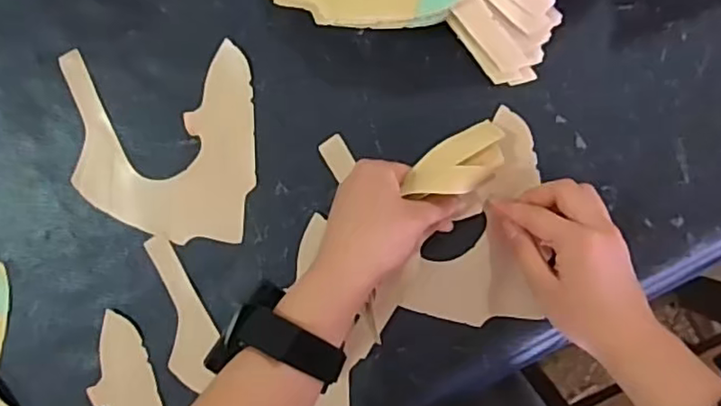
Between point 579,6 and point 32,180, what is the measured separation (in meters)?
0.448

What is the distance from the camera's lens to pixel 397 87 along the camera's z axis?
0.463m

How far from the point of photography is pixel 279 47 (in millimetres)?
467

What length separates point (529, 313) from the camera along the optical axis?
446mm

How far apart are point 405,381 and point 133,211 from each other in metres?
0.251

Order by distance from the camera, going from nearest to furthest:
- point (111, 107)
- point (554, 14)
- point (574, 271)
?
1. point (574, 271)
2. point (554, 14)
3. point (111, 107)

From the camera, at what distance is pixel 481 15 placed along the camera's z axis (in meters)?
0.418

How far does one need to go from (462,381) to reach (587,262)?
14.6cm

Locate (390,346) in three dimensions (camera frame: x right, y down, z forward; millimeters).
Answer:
(23, 108, 463)

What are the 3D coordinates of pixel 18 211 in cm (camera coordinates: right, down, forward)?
(-27.8, 0.7, 49.7)

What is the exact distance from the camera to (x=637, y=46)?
1.469 ft

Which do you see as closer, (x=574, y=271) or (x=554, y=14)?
(x=574, y=271)

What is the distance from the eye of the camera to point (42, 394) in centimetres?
49.1

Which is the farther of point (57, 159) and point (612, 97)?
point (57, 159)

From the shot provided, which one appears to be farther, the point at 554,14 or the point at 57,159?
the point at 57,159

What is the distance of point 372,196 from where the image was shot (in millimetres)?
399

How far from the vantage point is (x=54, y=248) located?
495mm

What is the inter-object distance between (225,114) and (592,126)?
0.913 feet

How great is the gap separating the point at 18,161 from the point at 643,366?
1.595 feet

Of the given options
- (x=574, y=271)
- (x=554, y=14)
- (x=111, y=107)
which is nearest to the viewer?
(x=574, y=271)

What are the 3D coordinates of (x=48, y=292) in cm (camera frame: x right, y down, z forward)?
(-25.3, 7.3, 49.6)

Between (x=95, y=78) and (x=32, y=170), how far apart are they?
0.091 metres

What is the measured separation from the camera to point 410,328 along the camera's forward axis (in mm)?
460
